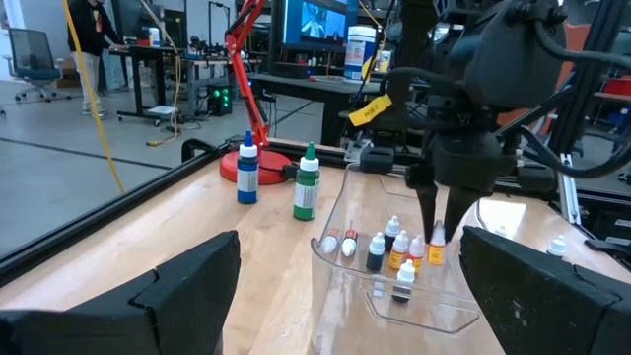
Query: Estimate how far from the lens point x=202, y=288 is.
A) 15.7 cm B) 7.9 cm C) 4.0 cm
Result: B
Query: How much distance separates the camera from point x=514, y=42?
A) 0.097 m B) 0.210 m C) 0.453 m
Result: B
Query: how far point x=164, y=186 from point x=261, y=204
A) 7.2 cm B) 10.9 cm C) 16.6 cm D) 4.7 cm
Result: C
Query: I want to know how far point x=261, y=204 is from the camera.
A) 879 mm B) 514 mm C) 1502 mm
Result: B
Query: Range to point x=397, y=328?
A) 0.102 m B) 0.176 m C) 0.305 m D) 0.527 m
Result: C
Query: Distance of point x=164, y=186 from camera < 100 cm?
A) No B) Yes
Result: B
